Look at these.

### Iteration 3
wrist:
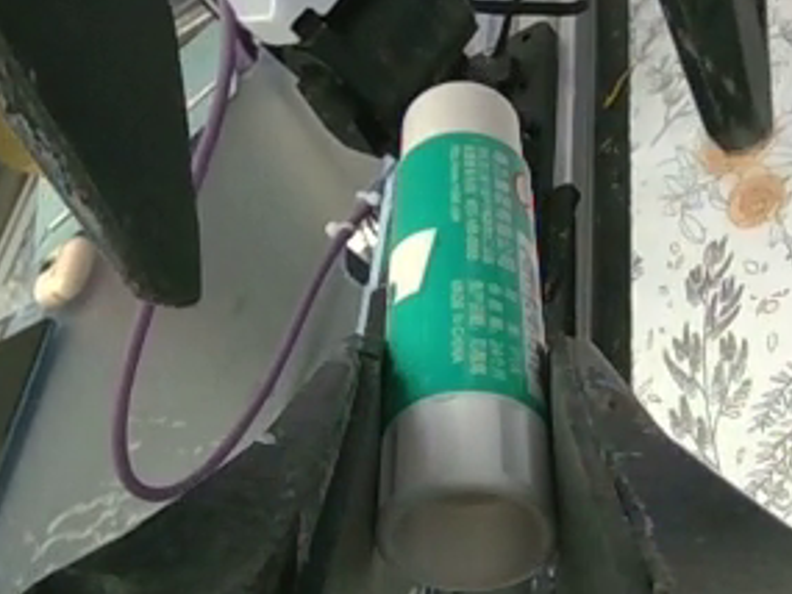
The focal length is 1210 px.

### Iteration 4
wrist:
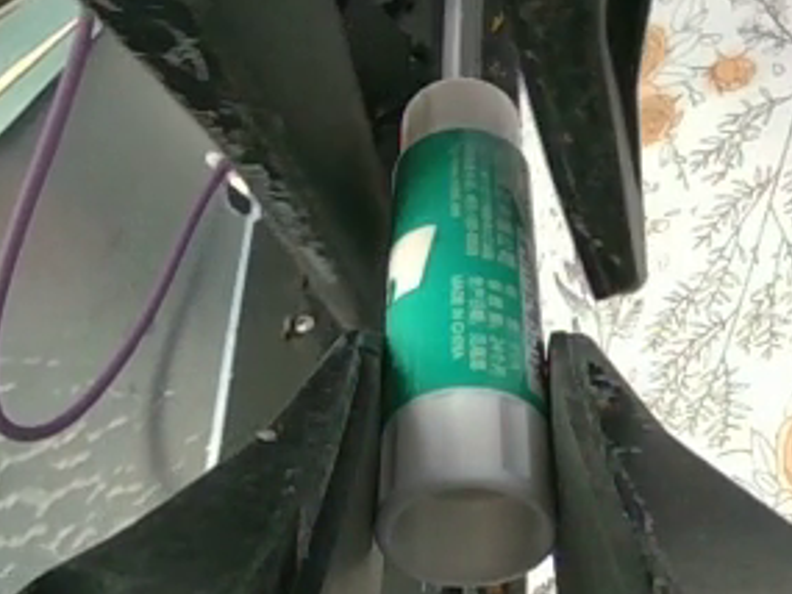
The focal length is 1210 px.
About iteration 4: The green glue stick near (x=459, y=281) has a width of two centimetres.
